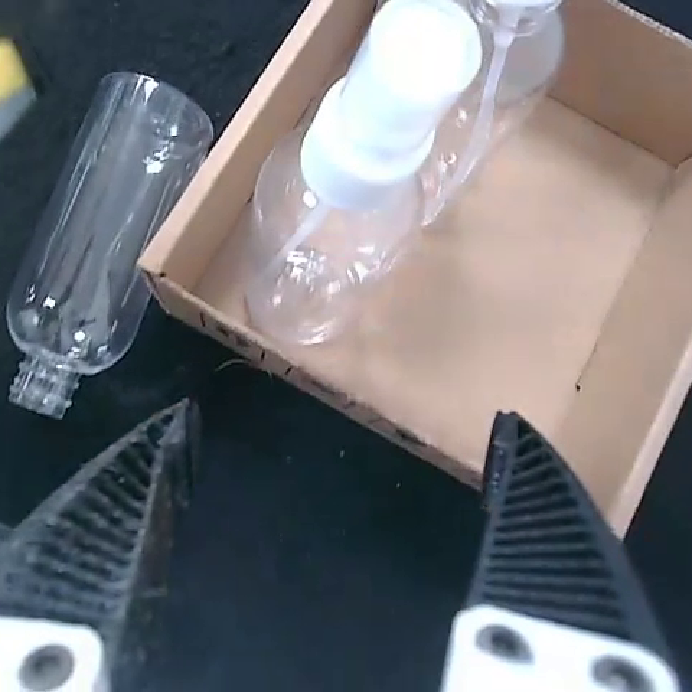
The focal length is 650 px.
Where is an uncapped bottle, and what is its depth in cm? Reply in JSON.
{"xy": [101, 238], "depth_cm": 21.2}
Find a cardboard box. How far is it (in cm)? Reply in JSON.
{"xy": [665, 316], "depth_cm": 20.8}
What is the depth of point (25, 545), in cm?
8.3
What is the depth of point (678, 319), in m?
0.20
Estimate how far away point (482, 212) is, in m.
0.25
